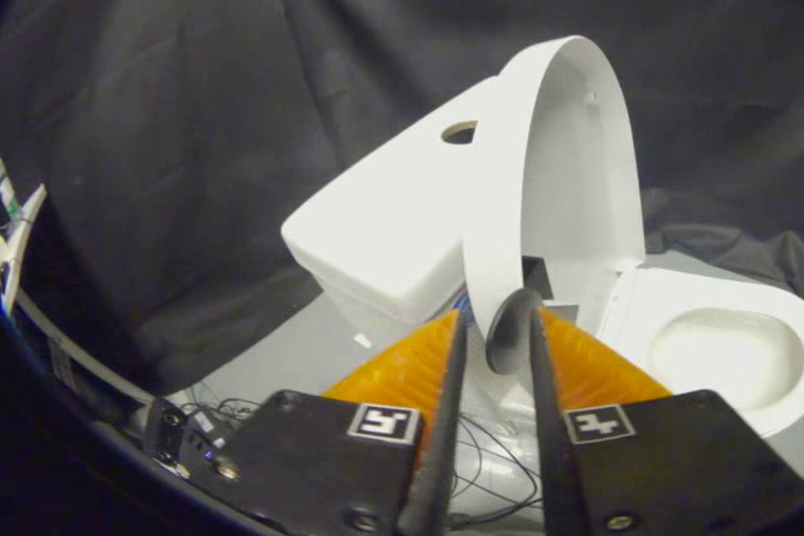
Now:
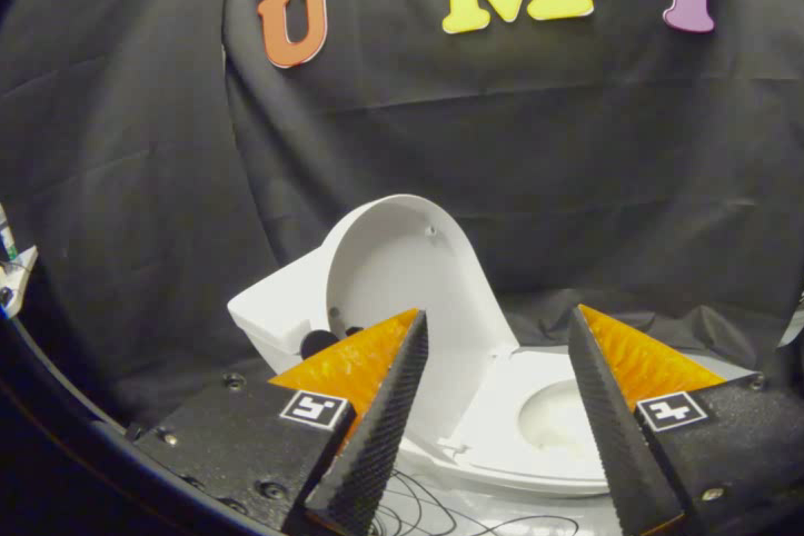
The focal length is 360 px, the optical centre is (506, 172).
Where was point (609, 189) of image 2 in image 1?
[732, 86]
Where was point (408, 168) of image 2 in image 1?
[500, 30]
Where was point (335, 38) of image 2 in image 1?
out of view
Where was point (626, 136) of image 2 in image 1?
[759, 32]
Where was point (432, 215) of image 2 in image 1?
[593, 79]
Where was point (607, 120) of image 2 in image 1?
[742, 11]
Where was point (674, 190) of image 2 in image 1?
[793, 101]
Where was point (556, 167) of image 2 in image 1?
[682, 51]
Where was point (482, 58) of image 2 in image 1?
out of view
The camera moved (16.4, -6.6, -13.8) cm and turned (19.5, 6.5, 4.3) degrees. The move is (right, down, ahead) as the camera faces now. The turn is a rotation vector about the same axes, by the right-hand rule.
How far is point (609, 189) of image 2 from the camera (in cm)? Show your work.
Same point in image 1: (732, 86)
Lens distortion: too large to triangulate
Estimated depth ≈ 94.4 cm
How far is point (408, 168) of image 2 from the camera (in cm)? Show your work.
Same point in image 1: (500, 30)
Lens distortion: too large to triangulate
Estimated depth ≈ 100.2 cm
